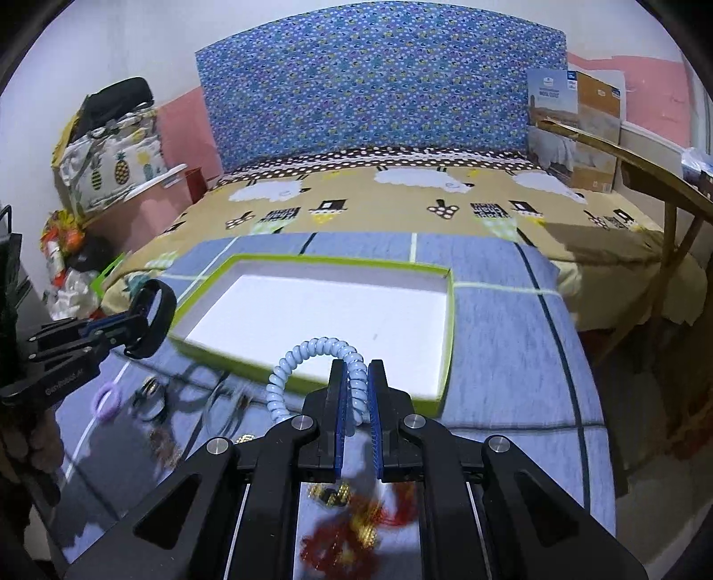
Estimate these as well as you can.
Of the point at 387,285 and the point at 244,116, the one in front from the camera's view is the point at 387,285.
The point at 535,97 appears at a camera distance of 801 mm.
Ranking the point at 193,138 and the point at 211,259 by depth, the farther comes out as the point at 193,138.
In this image, the depth of the point at 336,394 is roughly 92 mm.
The point at 429,281 appears at a camera distance of 283 mm.
